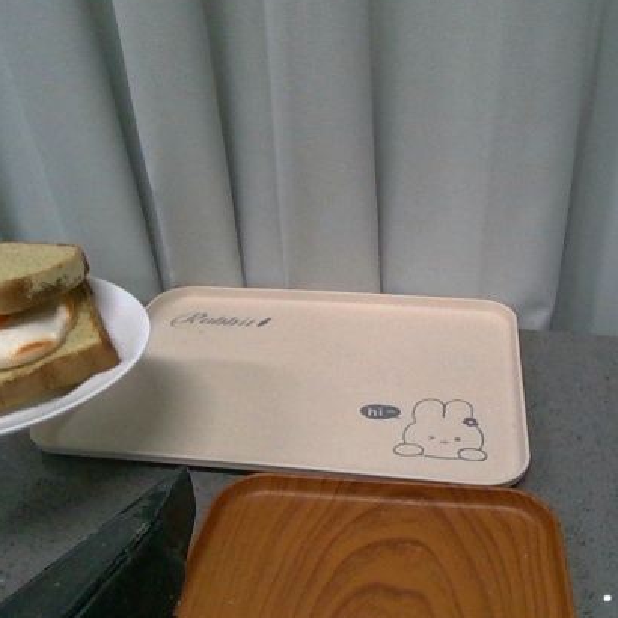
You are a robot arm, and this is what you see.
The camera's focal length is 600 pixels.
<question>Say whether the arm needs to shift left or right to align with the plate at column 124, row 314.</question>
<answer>Left.</answer>
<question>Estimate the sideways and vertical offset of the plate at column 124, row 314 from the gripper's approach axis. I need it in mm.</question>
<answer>Left by 189 mm and down by 120 mm.</answer>
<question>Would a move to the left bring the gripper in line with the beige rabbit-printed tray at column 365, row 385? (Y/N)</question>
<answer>Y.</answer>
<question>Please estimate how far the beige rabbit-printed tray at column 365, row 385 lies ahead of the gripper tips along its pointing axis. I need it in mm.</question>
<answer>353 mm.</answer>
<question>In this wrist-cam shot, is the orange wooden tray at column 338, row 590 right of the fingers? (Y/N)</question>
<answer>N.</answer>
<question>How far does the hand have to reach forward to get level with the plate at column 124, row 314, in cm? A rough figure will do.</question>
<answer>30 cm.</answer>
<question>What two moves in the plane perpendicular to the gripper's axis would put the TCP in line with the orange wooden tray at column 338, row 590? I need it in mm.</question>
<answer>Left by 33 mm and down by 222 mm.</answer>
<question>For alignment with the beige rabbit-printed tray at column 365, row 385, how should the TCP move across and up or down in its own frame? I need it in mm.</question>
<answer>Left by 23 mm and down by 216 mm.</answer>
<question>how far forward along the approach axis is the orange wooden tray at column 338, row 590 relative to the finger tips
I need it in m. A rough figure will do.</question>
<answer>0.15 m.</answer>
